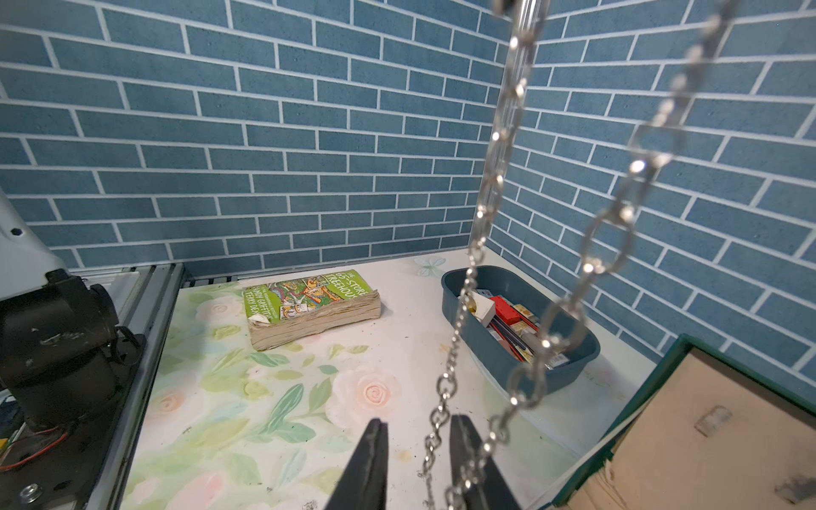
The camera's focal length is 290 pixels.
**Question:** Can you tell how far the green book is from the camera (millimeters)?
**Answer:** 442 millimetres.

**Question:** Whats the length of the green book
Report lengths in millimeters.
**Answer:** 196 millimetres.

